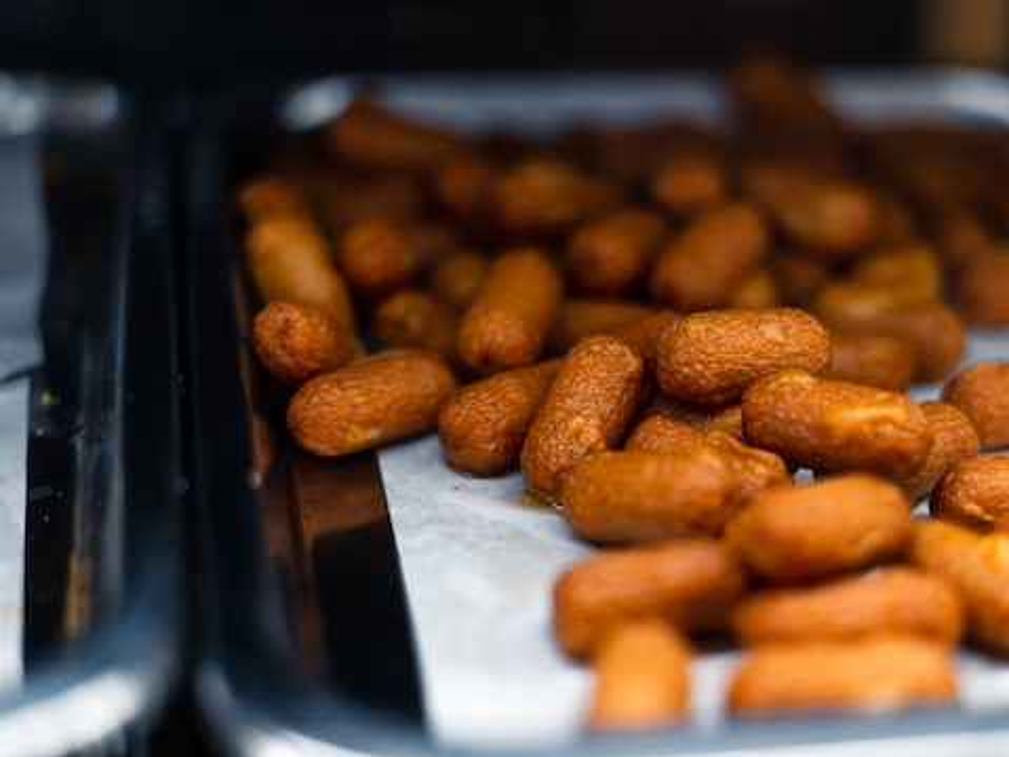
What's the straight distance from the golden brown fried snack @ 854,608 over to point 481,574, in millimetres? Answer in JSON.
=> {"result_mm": 148}
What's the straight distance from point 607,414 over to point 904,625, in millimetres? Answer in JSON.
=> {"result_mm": 180}
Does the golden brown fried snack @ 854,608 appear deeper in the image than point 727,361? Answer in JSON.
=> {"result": false}
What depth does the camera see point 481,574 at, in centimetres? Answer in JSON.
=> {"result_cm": 87}
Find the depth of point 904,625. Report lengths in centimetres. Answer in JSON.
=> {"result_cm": 79}
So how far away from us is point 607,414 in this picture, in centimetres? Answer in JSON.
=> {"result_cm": 93}
